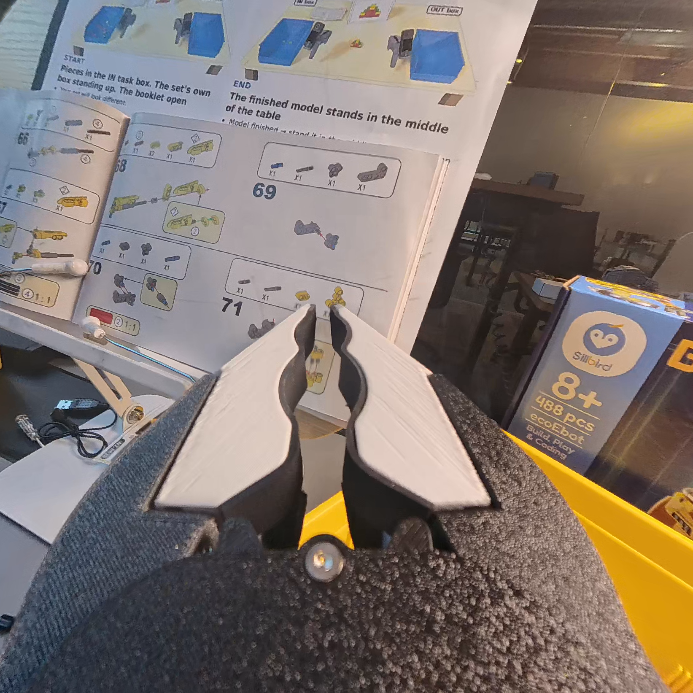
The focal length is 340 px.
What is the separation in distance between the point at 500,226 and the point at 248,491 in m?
1.725

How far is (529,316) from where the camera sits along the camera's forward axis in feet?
5.577

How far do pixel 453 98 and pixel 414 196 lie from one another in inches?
1.95

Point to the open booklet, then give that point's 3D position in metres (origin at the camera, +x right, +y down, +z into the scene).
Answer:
(194, 217), at (-0.082, -0.070, 0.177)

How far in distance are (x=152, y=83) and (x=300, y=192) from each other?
0.405 ft

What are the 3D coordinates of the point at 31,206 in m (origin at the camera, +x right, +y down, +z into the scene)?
(-0.186, -0.082, 0.189)

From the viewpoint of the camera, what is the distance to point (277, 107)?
0.175 metres

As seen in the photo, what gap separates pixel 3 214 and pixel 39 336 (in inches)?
3.35

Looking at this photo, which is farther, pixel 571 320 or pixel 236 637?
pixel 571 320

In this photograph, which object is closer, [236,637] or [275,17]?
[236,637]

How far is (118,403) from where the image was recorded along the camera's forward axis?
0.317m

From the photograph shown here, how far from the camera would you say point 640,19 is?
2761 millimetres

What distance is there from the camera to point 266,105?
0.580 ft

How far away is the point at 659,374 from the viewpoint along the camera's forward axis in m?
0.228

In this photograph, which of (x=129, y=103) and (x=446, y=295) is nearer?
(x=129, y=103)

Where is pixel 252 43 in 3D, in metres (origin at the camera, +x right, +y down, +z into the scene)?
(-0.052, -0.166, 0.180)

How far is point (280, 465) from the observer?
70 mm

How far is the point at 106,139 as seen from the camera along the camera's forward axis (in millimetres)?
189
